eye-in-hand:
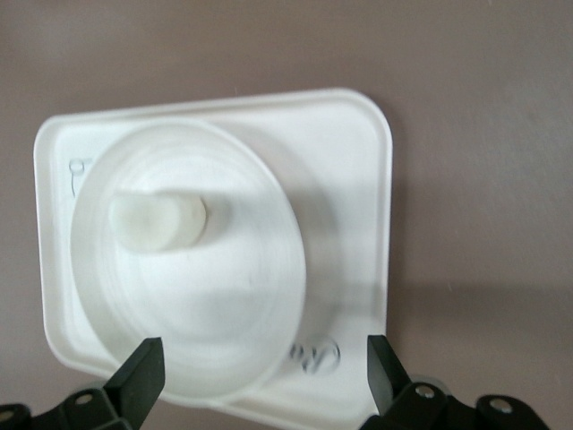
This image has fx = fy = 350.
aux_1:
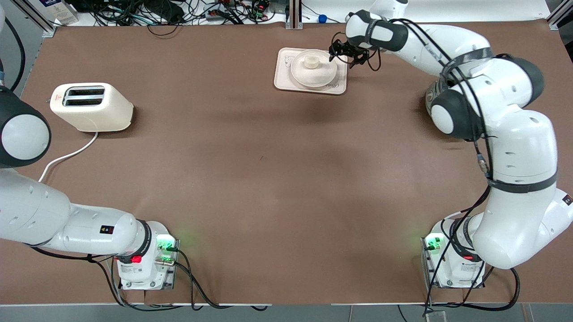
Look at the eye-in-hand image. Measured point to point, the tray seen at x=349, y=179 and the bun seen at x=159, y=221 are five inches apart.
